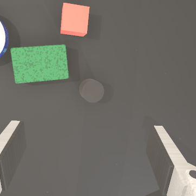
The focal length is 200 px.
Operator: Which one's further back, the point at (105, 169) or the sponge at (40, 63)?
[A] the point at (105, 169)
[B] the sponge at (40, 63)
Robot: A
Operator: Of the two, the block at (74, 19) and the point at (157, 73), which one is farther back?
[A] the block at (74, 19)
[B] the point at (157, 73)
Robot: B
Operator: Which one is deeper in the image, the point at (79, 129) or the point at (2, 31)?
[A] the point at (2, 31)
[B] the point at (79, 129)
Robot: B
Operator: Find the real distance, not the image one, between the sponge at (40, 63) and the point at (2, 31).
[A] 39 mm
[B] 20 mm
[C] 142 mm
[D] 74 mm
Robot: D
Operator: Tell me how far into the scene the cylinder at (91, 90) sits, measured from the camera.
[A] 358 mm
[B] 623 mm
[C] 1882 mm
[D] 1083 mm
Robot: A
